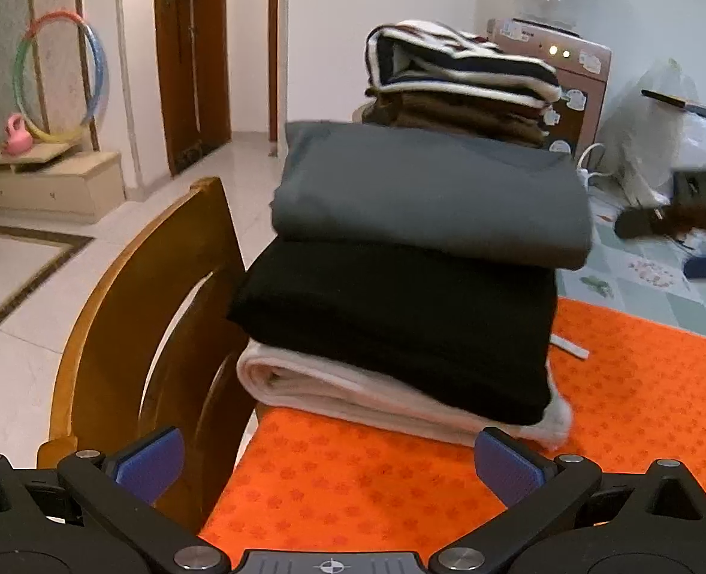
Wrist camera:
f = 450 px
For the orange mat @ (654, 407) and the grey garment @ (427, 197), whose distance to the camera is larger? the orange mat
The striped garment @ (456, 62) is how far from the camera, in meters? 0.438 m
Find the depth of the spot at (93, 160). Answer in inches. 96.0 in
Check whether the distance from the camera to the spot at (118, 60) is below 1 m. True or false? false
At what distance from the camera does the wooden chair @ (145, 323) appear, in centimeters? 39.3 cm
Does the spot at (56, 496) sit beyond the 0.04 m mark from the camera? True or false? true
